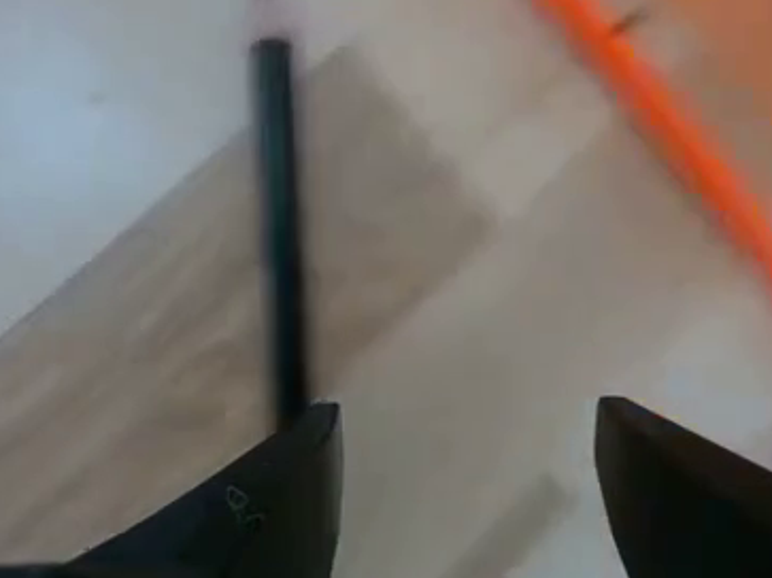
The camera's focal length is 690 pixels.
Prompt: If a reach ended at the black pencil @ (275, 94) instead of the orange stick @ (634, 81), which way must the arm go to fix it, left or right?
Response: right

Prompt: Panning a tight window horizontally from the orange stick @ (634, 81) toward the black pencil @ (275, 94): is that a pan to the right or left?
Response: left

